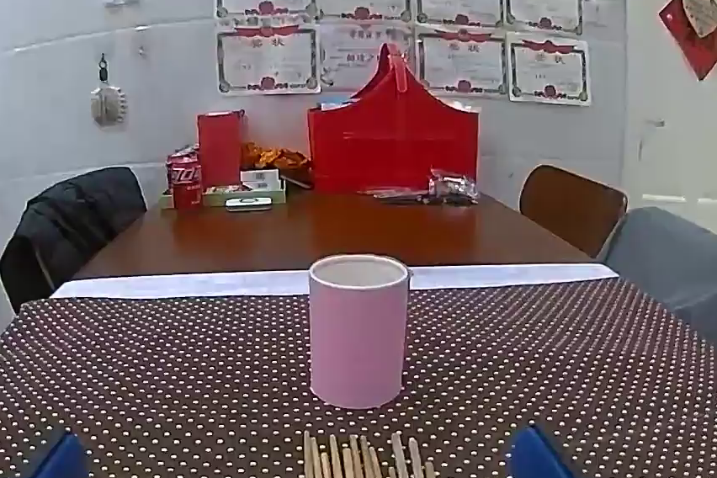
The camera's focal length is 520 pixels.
The true width of the pink cup is 7.6 cm.
The pink cup sits 38.2 cm from the camera.
Taking depth into account, the pink cup located at (360, 294) and the grey garment located at (711, 283) are 57.9 cm apart.
Taking its longest dimension, the pink cup measures about 13.1 cm.
